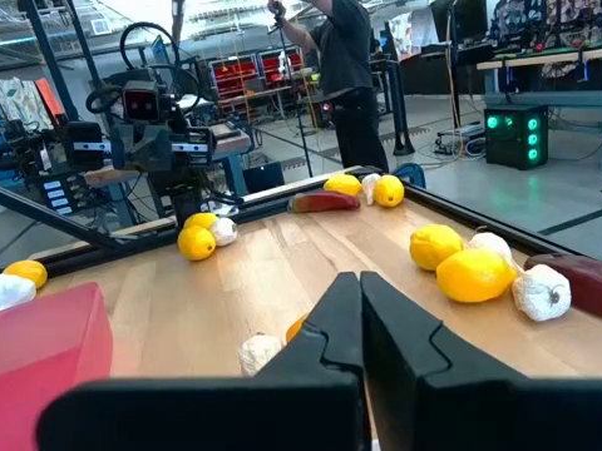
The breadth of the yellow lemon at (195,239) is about 5.6 centimeters.
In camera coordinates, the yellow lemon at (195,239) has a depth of 61.5 centimeters.
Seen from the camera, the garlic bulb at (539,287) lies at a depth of 33.6 centimeters.
